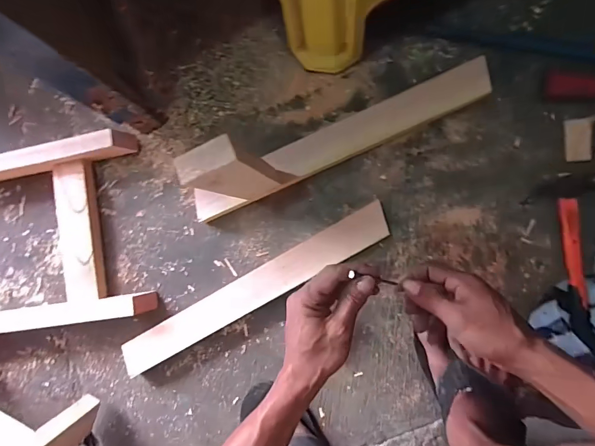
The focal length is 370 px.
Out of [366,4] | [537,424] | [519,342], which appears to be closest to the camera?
[519,342]

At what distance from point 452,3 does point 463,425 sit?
58.6cm

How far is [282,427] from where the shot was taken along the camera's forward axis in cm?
35.1

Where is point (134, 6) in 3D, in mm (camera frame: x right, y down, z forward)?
(-280, -370, 635)

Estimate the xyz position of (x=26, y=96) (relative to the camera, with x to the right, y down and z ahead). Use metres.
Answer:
(-0.503, -0.236, 0.679)

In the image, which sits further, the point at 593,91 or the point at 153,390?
the point at 153,390

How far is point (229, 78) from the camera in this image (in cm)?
62.1

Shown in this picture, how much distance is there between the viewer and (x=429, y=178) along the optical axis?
0.57 metres

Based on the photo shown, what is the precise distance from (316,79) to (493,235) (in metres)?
0.36

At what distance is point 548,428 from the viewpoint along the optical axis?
51.1 centimetres

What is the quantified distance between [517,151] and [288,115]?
341 mm

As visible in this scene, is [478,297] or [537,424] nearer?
[478,297]

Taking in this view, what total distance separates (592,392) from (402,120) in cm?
39.6

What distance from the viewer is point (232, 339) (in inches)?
23.59

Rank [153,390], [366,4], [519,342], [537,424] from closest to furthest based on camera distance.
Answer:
[519,342], [366,4], [537,424], [153,390]

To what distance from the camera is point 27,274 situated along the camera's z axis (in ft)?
2.13

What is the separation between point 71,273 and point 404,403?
1.879 feet

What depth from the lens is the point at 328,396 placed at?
57.9cm

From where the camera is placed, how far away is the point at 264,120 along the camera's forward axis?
609 mm

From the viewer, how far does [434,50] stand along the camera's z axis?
0.57 m

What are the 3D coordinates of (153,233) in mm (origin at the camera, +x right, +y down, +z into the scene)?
(-247, 17, 629)

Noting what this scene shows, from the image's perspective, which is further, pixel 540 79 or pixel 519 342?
pixel 540 79

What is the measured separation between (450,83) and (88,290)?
0.65 meters
